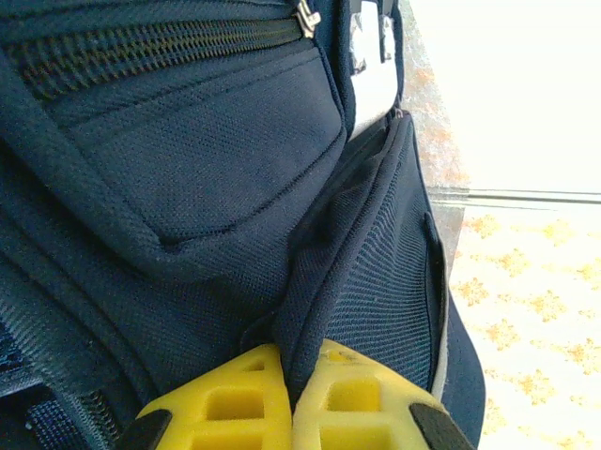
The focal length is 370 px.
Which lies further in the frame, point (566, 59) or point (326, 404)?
point (566, 59)

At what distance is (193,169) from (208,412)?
48 mm

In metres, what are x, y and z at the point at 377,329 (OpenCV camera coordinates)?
(0.026, 0.034, 0.119)

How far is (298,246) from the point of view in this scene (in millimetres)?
103

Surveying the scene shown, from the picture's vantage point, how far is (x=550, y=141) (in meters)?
0.58

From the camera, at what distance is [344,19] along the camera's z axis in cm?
14.3

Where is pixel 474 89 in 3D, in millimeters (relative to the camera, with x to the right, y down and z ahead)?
(262, -200, 536)

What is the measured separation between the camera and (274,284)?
0.301 ft

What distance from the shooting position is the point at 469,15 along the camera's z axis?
436mm

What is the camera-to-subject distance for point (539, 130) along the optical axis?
569 millimetres

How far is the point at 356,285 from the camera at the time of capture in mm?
108

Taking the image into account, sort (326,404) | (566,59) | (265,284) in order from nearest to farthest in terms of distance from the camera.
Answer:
(326,404), (265,284), (566,59)

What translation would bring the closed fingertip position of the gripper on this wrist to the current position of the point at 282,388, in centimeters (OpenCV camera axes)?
(-0.4, -0.4, -2.5)

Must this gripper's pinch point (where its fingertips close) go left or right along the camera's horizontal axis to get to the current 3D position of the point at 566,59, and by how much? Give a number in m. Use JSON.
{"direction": "right", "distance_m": 0.329}

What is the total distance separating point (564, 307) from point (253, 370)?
0.74 m

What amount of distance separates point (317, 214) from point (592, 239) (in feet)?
2.46

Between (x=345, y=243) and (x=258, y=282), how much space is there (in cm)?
2.5

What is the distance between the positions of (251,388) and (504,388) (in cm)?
71.4

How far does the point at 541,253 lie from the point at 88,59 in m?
0.80

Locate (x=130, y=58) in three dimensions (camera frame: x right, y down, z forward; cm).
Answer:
(-3.2, -3.2, 7.0)

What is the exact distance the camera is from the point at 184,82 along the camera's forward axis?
8.0 centimetres

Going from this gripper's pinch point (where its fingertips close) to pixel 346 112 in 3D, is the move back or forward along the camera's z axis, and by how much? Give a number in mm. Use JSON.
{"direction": "forward", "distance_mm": 53}

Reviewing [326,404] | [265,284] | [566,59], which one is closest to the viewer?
[326,404]

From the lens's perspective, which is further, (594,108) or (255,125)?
(594,108)

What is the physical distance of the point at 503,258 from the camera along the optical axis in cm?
72.3

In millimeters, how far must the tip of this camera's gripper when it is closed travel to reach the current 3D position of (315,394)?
28

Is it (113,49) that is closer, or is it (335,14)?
(113,49)
